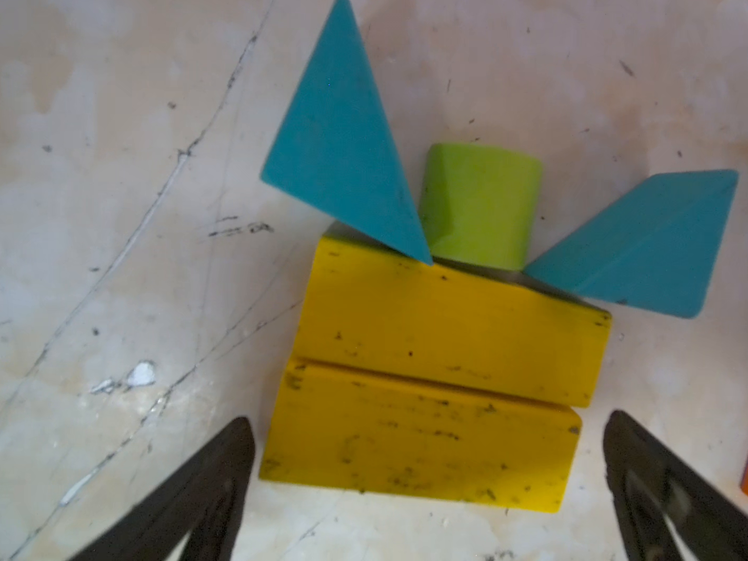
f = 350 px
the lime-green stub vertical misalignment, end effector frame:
54 mm up
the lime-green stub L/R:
right
